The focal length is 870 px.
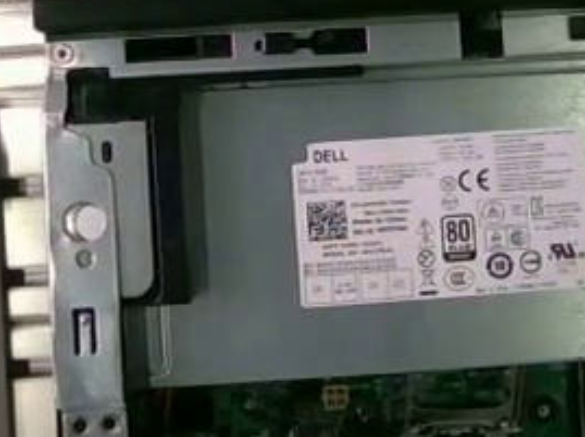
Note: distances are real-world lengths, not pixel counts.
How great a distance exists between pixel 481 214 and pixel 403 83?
40 millimetres

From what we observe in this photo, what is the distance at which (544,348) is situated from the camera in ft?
0.758

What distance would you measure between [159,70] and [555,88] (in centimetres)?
10.3

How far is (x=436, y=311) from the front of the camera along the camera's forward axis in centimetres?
22.9

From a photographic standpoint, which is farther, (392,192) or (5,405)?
(5,405)

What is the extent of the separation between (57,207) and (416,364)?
10.0cm

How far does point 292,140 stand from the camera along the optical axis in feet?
0.733

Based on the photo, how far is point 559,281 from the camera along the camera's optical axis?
9.03 inches

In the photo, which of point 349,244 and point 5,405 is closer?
point 349,244

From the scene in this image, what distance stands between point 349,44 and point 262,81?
25mm

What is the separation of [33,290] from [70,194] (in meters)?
0.188

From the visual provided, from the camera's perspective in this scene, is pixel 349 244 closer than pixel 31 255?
Yes

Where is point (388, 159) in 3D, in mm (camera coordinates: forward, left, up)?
(225, -25, 16)

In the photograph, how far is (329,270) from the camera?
8.94 inches

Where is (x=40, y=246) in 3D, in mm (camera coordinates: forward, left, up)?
(383, 111, -12)

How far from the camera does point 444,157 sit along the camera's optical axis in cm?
22.5

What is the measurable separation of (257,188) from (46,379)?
206 mm

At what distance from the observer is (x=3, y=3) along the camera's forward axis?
1.226 ft

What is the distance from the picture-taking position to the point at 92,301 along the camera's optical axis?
21.2cm

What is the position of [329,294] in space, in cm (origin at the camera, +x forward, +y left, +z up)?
(22.8, -1.0, -1.9)

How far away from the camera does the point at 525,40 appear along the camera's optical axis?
21.5 centimetres
